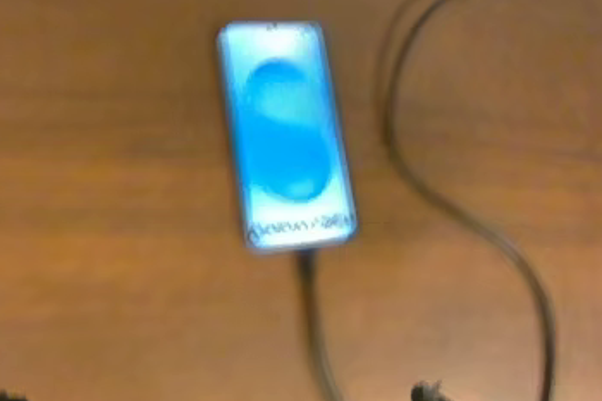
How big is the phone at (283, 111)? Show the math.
Actual span ≈ 15.9 cm
Edge pixels: (271, 23), (302, 248)
Apparent span = √((302 − 271)² + (248 − 23)²) = 227 px
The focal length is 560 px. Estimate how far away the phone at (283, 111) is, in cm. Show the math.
Depth = focal length × actual span / apparent span = 560 × 15.9 / 227 = 39.2 cm
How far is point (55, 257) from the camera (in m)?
0.333
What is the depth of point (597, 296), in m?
0.426
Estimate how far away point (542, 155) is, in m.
0.439
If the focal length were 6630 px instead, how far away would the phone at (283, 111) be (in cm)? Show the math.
Depth = focal length × actual span / apparent span = 6630 × 15.9 / 227 = 464.4 cm
